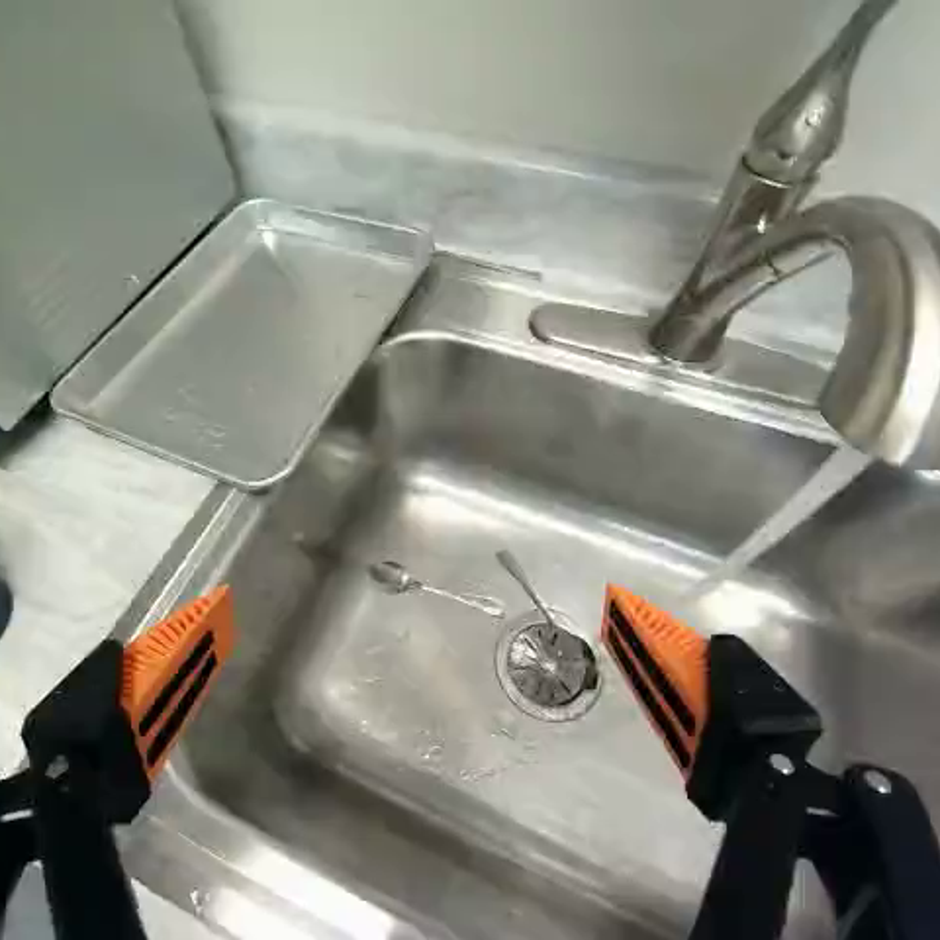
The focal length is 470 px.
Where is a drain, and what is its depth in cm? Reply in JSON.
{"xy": [547, 666], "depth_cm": 50.3}
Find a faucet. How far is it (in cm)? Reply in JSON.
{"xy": [909, 396], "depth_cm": 16.4}
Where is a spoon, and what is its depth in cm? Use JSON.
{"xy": [390, 576], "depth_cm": 54.4}
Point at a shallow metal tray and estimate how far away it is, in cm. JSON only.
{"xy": [226, 371], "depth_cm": 42.9}
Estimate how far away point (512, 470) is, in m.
0.550
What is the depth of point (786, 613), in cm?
49.0
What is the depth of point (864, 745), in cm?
39.8
